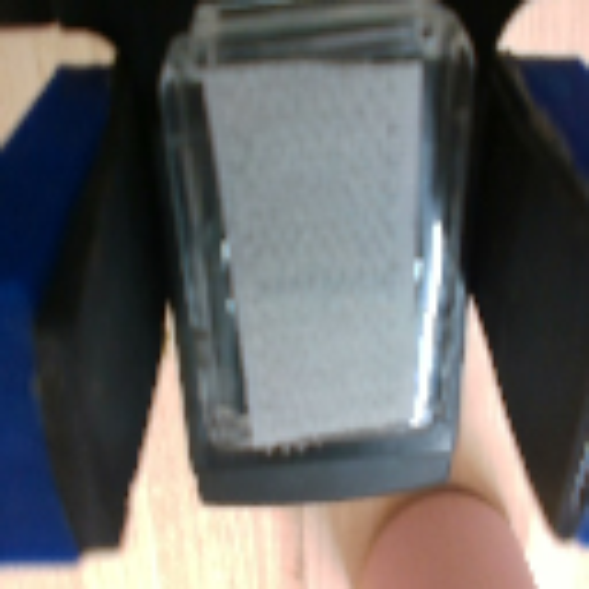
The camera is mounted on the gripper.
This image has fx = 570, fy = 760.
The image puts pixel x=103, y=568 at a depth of twenty-six centimetres.
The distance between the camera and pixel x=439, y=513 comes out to twenty-four centimetres.
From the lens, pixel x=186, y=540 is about twenty-six centimetres away.
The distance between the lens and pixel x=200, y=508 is twenty-five centimetres.
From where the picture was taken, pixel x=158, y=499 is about twenty-five centimetres away.
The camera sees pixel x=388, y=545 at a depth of twenty-four centimetres.
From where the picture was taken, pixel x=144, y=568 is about twenty-six centimetres away.
